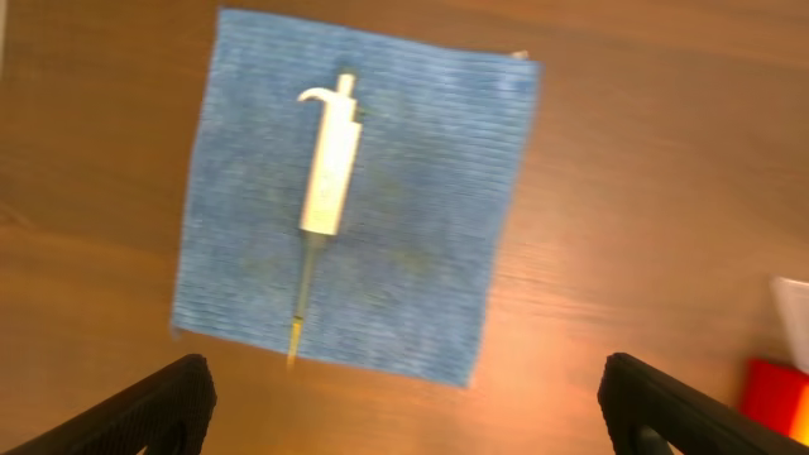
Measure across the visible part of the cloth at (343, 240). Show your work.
Actual span ≈ 30.0 cm
Edges: (322, 359), (381, 36)
Span in the image = √((381 − 322)² + (359 − 36)²) = 328 px
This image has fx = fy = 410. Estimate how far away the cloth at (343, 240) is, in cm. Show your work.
Depth = focal length × actual span / span in the image = 410 × 30.0 / 328 = 37.5 cm
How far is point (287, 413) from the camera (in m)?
0.395
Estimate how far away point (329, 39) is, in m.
0.362
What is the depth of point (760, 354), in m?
0.376
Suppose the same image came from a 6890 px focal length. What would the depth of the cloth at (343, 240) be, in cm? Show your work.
Depth = focal length × actual span / span in the image = 6890 × 30.0 / 328 = 630.2 cm
